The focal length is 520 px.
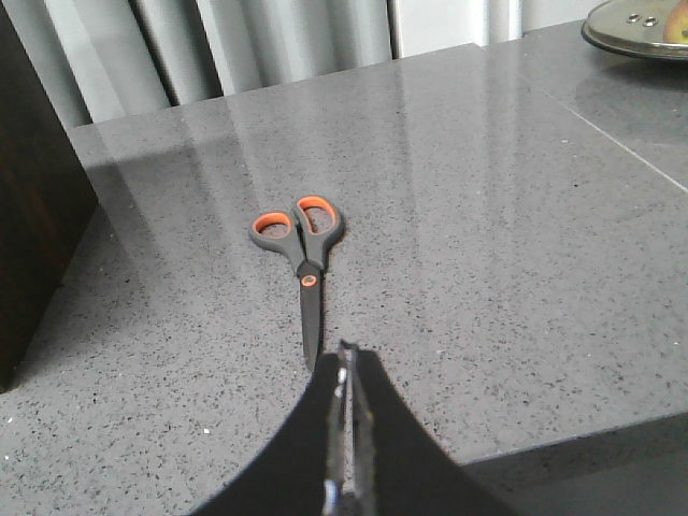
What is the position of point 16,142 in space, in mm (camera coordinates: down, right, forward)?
(-82, -259, 415)

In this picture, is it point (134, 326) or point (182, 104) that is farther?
point (182, 104)

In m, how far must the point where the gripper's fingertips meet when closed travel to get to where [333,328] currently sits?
0.233

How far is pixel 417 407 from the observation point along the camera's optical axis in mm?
289

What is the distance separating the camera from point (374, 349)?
0.328 meters

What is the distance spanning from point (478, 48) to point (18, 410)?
70.2 centimetres

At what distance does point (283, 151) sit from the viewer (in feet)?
1.934

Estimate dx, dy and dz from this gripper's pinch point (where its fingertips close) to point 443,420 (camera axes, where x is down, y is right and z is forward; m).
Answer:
(0.060, 0.050, 0.163)

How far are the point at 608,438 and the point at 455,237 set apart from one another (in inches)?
7.23

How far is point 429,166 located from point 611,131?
17.4 cm

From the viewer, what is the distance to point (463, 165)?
50.0 cm

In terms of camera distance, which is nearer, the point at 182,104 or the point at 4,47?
the point at 4,47

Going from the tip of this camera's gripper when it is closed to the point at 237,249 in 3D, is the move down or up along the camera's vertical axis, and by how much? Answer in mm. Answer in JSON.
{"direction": "up", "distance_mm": 29}

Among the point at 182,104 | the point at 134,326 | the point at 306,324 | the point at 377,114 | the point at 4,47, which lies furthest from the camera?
the point at 182,104

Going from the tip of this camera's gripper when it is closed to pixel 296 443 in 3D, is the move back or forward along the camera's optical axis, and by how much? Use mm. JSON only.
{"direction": "back", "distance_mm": 40}

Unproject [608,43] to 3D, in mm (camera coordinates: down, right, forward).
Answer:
(-220, 282, 574)

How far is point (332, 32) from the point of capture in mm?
794

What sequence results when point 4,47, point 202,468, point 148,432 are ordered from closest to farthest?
point 202,468 < point 148,432 < point 4,47

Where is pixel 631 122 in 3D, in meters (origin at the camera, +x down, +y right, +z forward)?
(-0.121, 0.274, 0.514)

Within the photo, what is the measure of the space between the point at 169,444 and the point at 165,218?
260mm

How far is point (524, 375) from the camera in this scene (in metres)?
0.295

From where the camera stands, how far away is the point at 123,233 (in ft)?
1.612

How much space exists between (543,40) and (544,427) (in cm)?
64.1

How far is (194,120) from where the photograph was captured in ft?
2.321

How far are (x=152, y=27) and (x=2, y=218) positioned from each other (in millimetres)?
447

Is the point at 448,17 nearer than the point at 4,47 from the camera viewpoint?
No

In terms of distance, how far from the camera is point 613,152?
47.4cm
